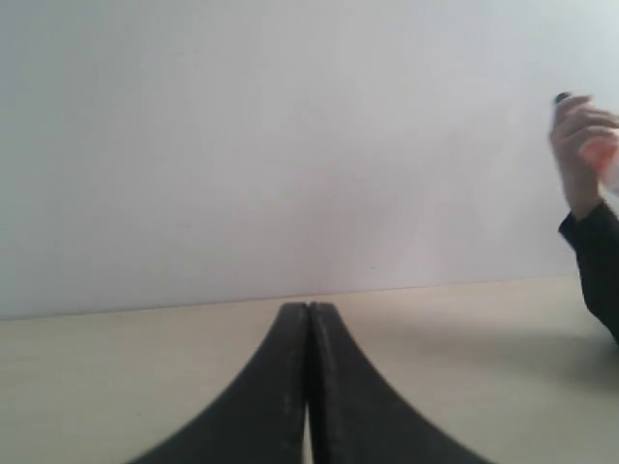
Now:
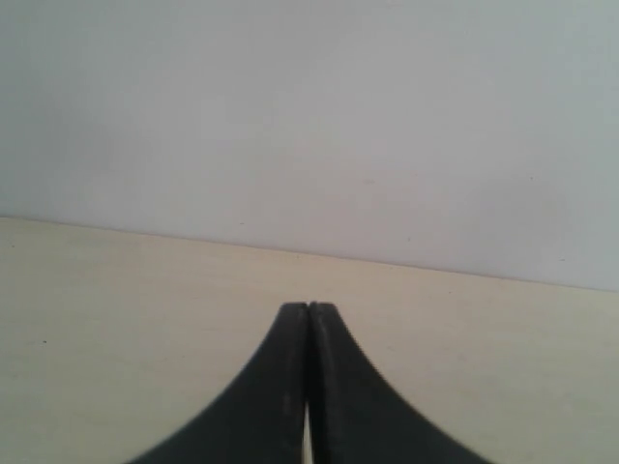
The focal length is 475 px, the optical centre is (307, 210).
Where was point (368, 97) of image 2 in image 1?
[172, 144]
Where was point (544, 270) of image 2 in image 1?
[360, 280]
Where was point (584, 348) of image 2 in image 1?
[397, 345]
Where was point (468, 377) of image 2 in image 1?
hidden
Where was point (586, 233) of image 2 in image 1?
[388, 242]
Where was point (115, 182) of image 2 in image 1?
out of view
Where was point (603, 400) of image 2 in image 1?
[415, 390]
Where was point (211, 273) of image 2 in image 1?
[15, 357]
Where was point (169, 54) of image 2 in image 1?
out of view
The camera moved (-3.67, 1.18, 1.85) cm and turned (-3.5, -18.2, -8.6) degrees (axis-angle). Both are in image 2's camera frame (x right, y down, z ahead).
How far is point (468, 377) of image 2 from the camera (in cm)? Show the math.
Match in image 1: hidden, so can't triangulate
Depth: about 49.4 cm
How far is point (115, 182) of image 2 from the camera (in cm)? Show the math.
Match in image 1: out of view, so can't triangulate
Depth: about 65.1 cm
